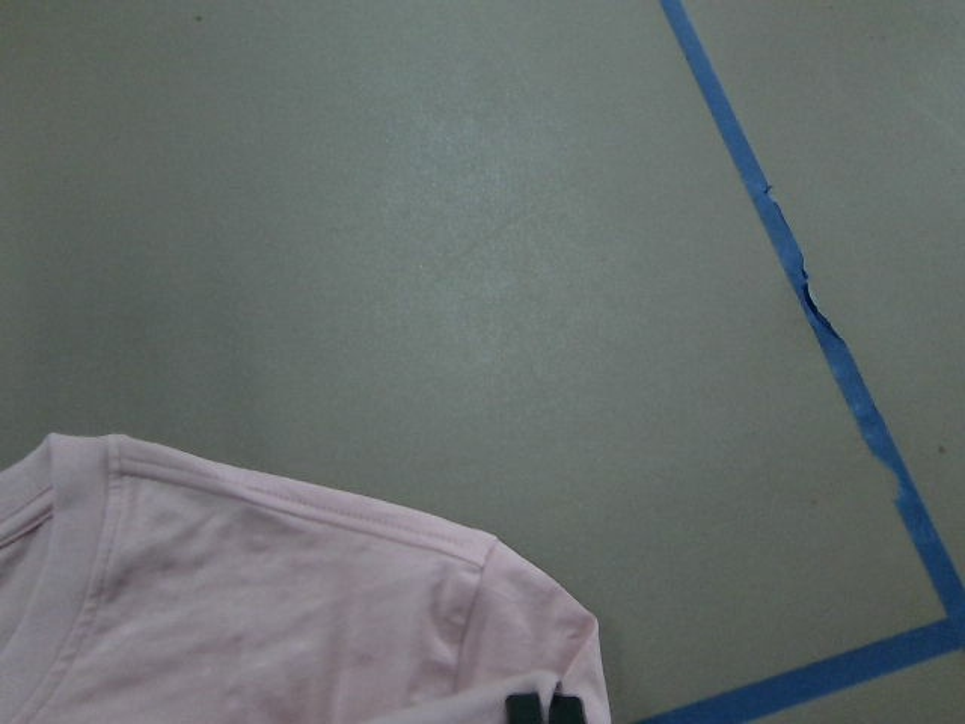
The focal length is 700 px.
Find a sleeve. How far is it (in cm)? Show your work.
Pixel: (528, 625)
Edges: (469, 613), (599, 646)
Size in pixels = sqrt((599 - 469)^2 + (646 - 613)^2) = 134 px
Physical size: about 4.3 cm
Distance from the camera = focal length * physical size / size in pixels = 700 * 4.3 / 134 = 22.5 cm
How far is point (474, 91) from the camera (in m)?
0.30
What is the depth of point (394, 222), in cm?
27.9
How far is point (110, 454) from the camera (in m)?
0.24
